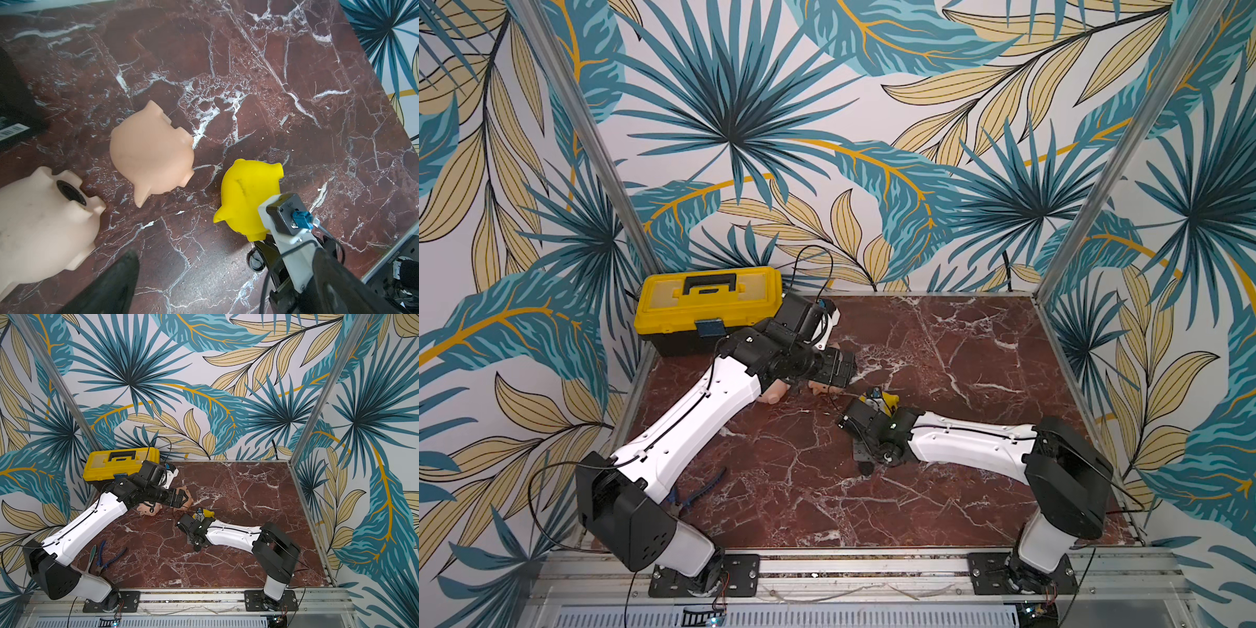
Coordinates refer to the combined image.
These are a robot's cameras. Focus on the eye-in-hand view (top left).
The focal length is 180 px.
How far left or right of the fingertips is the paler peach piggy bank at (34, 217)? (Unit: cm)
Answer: left 19.8 cm
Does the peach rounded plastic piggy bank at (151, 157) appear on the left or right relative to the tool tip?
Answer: left
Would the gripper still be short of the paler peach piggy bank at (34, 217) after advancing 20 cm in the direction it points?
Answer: no
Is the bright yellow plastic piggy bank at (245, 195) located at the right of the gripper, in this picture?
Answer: yes
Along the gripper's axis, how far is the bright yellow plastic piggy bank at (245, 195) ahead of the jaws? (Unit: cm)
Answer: ~14.2 cm
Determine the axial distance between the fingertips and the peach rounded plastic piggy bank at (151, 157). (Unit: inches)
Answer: ~5.2 in
